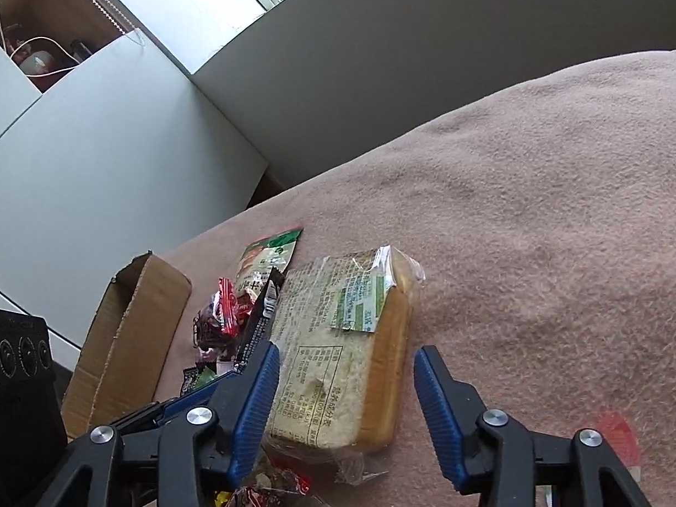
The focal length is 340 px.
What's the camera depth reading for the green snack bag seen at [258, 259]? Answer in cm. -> approx. 29 cm
